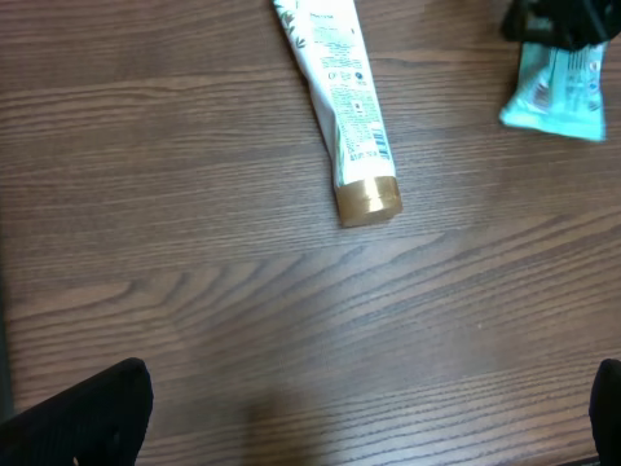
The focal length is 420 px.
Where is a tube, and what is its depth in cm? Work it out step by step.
Pixel: (320, 21)
Opposite edges: (317, 114), (375, 96)
Apparent span = √((375 - 317)² + (114 - 96)²) = 61 px
True span ≈ 4.7 cm
Depth = focal length · true span / apparent span = 420 · 4.7 / 61 = 32.4 cm
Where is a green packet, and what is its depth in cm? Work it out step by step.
Pixel: (556, 104)
Opposite edges: (517, 91), (601, 92)
Apparent span = √((601 - 517)² + (92 - 91)²) = 84 px
True span ≈ 7.5 cm
Depth = focal length · true span / apparent span = 420 · 7.5 / 84 = 37.5 cm
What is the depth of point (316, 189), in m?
0.348
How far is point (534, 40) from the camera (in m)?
0.320
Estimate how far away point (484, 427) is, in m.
0.347
